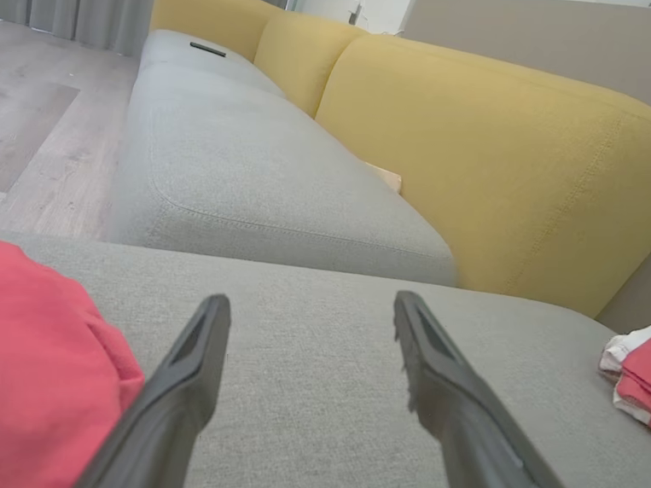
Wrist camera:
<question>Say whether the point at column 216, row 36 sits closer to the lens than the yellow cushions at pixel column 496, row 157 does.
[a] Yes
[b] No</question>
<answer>[b] No</answer>
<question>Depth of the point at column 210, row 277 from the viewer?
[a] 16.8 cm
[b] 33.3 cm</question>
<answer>[b] 33.3 cm</answer>
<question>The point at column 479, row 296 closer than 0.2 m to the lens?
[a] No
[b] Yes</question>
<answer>[a] No</answer>
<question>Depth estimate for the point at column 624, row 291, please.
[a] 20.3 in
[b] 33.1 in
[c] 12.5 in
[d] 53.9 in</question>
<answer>[b] 33.1 in</answer>
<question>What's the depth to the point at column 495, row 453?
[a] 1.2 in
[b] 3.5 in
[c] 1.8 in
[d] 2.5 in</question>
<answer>[d] 2.5 in</answer>
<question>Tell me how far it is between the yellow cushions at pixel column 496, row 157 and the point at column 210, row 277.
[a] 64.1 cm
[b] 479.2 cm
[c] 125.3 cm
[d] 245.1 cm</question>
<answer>[a] 64.1 cm</answer>
